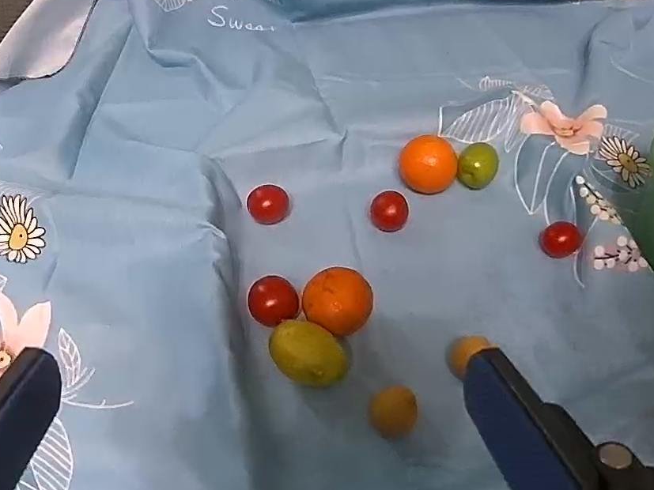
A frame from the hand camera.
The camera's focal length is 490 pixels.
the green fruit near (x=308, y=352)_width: 4.5 cm.
